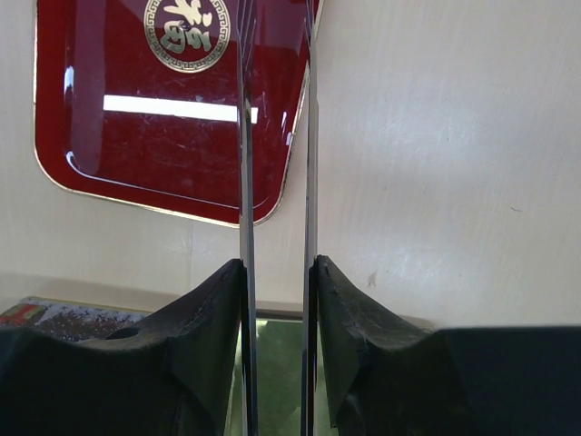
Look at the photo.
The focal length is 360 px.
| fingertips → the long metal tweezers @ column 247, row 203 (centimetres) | 10.9 |
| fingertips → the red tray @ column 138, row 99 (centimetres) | 16.7 |
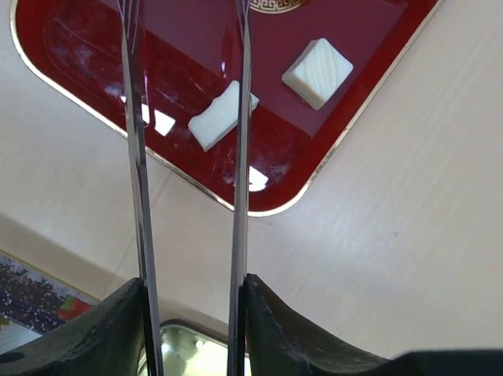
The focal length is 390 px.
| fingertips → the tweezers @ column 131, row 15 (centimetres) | 14.5 |
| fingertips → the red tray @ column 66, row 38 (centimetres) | 14.6 |
